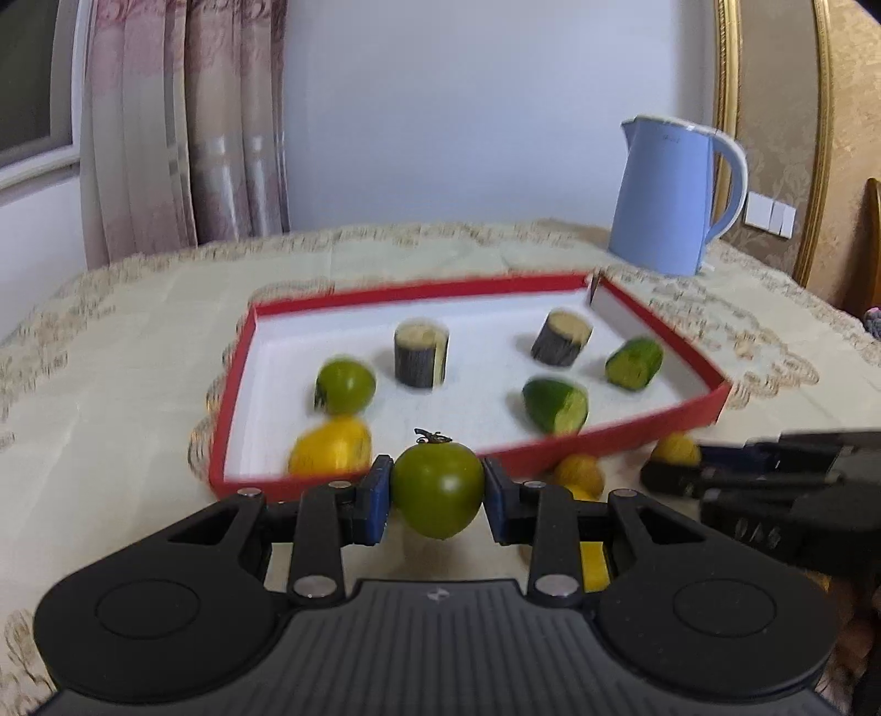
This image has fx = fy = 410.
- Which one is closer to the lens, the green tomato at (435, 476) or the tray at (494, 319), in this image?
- the green tomato
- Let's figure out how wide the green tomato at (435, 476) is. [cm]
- 3.2 centimetres
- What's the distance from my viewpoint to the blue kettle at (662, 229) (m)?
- 0.500 metres
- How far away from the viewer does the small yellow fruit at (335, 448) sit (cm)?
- 17.8 centimetres
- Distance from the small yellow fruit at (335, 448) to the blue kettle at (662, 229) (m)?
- 0.538 metres
